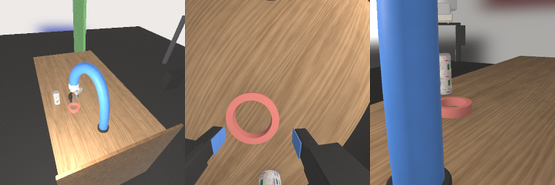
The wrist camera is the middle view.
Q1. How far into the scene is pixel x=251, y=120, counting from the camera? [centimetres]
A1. 24.2

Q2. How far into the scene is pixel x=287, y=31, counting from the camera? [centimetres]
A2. 23.5

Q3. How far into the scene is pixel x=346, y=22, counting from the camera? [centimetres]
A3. 24.8

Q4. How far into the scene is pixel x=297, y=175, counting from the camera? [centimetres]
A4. 26.5

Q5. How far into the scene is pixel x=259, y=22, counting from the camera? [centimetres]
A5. 22.8

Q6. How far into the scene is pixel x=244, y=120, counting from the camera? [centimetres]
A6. 24.1

